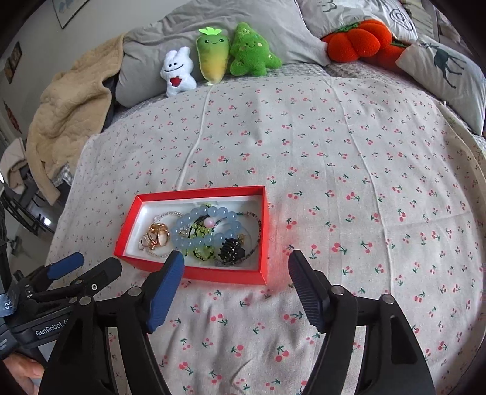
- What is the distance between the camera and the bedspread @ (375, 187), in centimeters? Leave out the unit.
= 20.6
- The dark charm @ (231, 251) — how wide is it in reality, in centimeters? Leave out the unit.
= 2.4
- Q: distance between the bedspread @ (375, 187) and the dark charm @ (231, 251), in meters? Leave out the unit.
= 0.210
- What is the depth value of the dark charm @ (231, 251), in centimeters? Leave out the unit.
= 17.2
